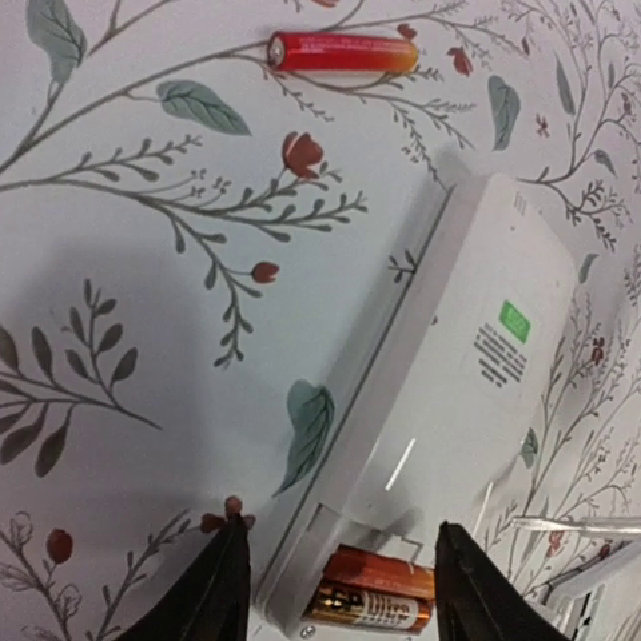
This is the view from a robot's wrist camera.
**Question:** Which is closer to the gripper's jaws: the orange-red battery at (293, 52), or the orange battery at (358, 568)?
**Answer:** the orange battery

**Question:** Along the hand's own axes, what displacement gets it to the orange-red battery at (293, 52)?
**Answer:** left by 0.4 inches, up by 4.0 inches and forward by 1.9 inches

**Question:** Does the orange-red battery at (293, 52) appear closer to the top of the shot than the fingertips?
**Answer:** yes

